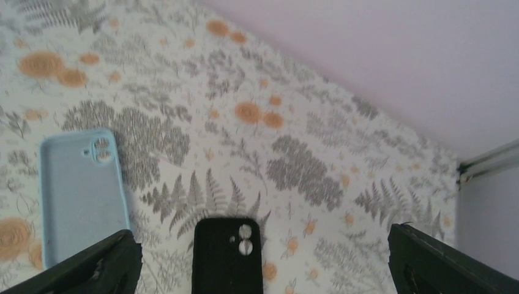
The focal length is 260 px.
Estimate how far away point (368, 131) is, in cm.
45.3
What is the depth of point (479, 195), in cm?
46.2
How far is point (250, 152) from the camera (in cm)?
36.9
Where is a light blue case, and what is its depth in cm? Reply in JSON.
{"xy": [83, 190], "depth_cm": 28.8}
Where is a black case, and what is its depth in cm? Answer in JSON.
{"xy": [226, 254], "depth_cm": 29.8}
